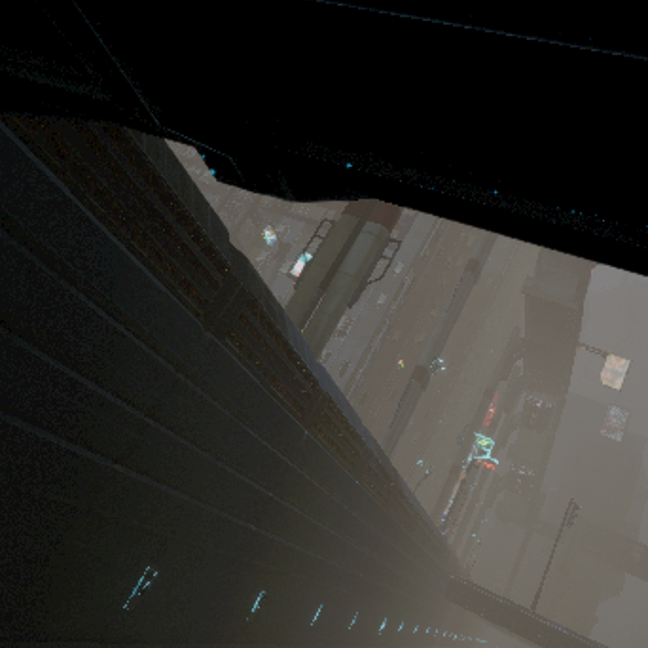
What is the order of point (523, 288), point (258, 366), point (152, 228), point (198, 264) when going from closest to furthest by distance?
point (152, 228) < point (198, 264) < point (258, 366) < point (523, 288)

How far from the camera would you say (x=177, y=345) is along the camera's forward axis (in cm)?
1141

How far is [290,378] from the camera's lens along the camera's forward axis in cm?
1673

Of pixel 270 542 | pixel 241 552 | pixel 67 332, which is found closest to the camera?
pixel 67 332

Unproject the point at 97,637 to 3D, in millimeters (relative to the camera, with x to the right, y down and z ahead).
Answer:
(-4263, 6081, 12547)

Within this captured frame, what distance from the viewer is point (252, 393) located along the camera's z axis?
46.0ft

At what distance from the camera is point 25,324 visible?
8.81 m

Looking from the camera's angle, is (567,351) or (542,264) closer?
(542,264)

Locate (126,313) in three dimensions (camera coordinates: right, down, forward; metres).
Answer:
(-3.00, -0.15, 10.18)

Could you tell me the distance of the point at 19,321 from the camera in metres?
8.73

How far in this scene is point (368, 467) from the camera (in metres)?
24.3

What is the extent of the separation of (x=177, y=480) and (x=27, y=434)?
386 cm

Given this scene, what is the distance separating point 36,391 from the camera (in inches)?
365

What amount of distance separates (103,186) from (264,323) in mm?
5445

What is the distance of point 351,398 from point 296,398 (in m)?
28.3

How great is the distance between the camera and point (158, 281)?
10.6 metres

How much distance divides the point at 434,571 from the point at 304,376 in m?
30.4

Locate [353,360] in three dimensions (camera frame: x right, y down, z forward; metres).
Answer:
(2.30, 2.69, 43.88)

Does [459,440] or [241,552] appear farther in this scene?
[459,440]

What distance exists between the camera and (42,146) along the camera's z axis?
8682 mm

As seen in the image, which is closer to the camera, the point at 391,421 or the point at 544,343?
the point at 391,421

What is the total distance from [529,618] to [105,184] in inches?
1878

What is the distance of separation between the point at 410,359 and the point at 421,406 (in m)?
12.6
